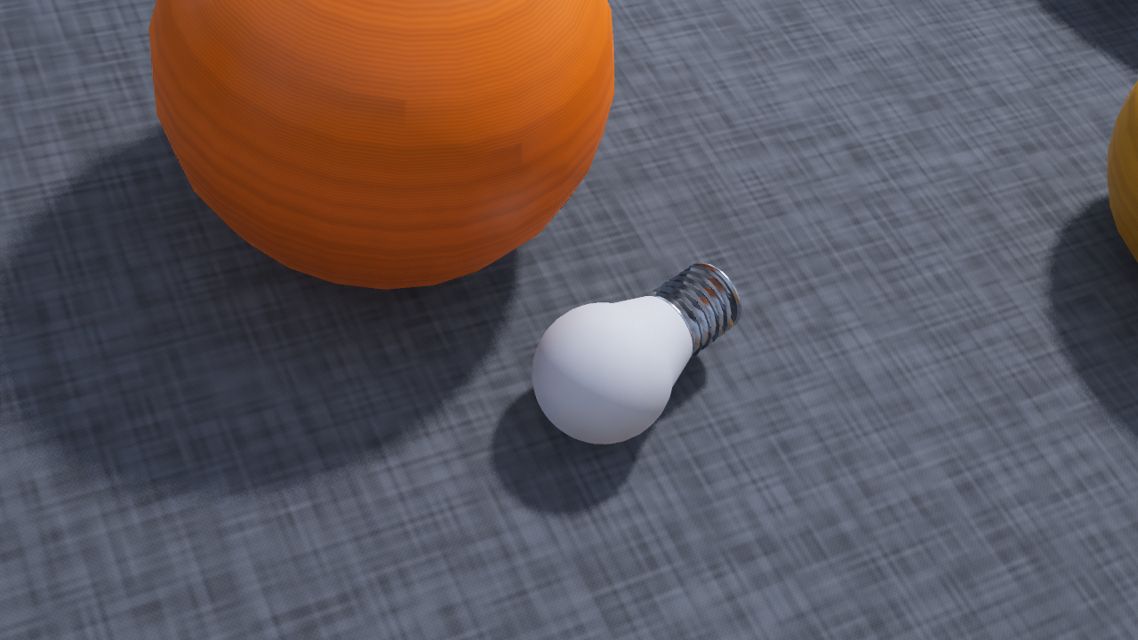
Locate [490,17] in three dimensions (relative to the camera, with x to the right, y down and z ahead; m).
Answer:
(-0.012, -0.045, 0.214)

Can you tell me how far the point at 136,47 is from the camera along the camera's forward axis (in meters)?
0.291

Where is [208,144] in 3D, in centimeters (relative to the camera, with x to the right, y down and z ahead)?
(-5.6, -2.7, 22.2)

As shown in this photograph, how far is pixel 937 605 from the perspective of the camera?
0.797 ft

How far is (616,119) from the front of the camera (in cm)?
30.2

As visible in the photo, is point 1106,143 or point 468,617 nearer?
point 468,617

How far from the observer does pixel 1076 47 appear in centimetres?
34.6

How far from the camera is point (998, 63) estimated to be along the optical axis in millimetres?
337

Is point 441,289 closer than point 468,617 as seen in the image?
No

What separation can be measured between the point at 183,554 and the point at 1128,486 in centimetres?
17.0

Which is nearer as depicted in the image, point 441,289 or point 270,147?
point 270,147

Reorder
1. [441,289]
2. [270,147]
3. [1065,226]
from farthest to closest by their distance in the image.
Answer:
1. [1065,226]
2. [441,289]
3. [270,147]

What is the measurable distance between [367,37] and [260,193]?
3.1cm

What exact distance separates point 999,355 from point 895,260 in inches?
1.12

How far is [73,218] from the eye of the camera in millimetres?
262

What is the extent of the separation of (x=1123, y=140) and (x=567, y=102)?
4.80 inches

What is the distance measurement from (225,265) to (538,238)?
60mm

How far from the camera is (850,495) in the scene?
0.832 ft

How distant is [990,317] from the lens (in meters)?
0.286

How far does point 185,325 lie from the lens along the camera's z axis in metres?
0.251

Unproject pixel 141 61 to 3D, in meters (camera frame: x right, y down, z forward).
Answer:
(-0.086, -0.052, 0.289)

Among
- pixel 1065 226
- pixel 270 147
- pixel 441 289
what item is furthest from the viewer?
pixel 1065 226
